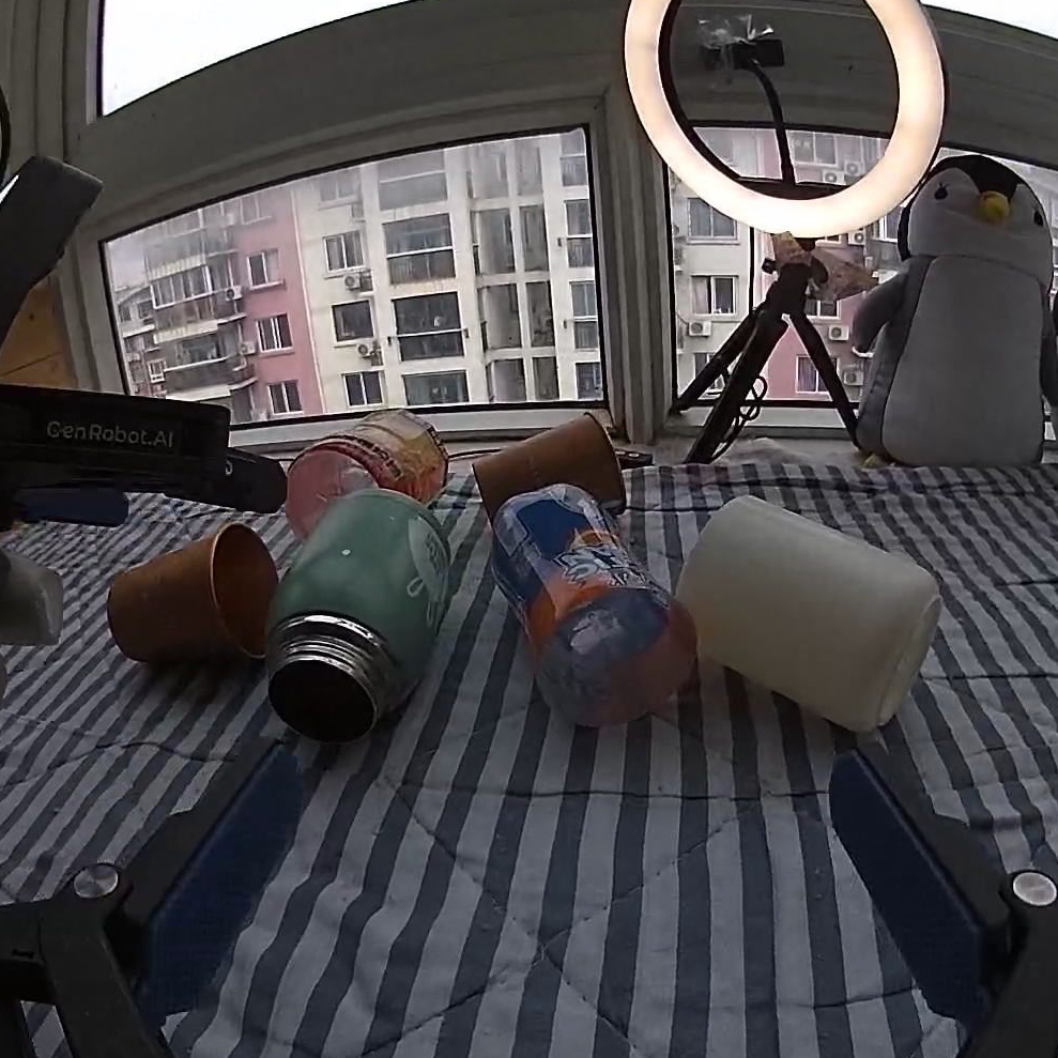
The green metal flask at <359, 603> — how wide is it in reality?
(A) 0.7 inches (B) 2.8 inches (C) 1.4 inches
(B) 2.8 inches
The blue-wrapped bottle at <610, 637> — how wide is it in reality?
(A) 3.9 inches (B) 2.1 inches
(B) 2.1 inches
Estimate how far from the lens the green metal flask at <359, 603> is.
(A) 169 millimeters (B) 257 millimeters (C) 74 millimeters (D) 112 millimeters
(B) 257 millimeters
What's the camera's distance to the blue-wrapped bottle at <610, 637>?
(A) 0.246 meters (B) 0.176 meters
(A) 0.246 meters
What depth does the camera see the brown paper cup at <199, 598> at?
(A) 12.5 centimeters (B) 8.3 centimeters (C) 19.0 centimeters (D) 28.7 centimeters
(D) 28.7 centimeters
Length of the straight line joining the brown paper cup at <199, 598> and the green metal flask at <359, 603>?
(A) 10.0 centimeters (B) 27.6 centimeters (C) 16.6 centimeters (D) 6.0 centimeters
(A) 10.0 centimeters
